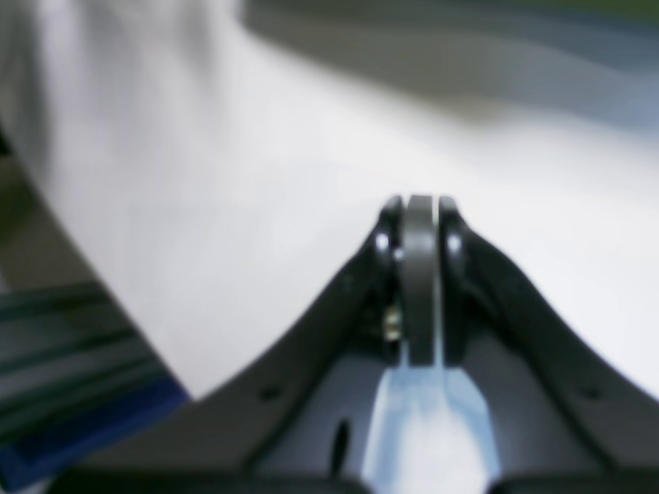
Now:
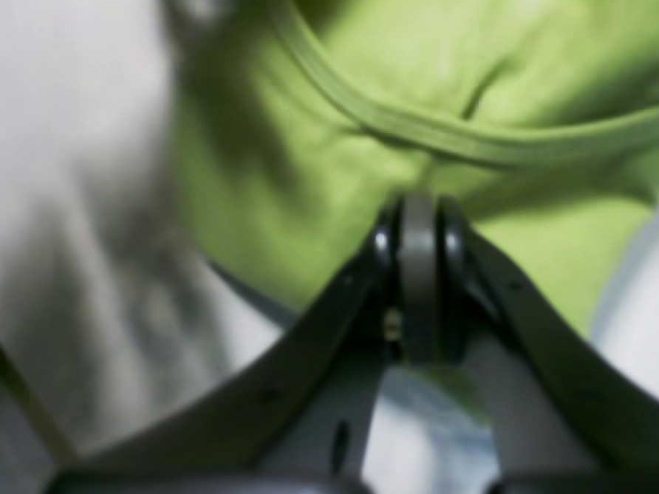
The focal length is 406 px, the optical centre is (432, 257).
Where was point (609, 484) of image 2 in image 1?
on the gripper
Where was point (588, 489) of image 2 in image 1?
on the gripper
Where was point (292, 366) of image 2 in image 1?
on the gripper
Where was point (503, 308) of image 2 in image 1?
on the gripper
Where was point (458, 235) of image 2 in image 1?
on the gripper
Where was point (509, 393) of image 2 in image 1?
on the gripper
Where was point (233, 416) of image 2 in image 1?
on the gripper
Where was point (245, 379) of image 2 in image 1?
on the gripper
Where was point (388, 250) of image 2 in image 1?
on the gripper
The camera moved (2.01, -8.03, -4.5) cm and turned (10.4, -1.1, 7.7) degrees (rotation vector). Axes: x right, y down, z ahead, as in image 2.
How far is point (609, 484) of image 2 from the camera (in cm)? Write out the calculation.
Same point in image 1: it moves with the camera, so can't triangulate
Estimated depth ≈ 3.8 cm
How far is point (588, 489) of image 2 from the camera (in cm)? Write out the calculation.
Same point in image 1: it moves with the camera, so can't triangulate
Estimated depth ≈ 3.7 cm
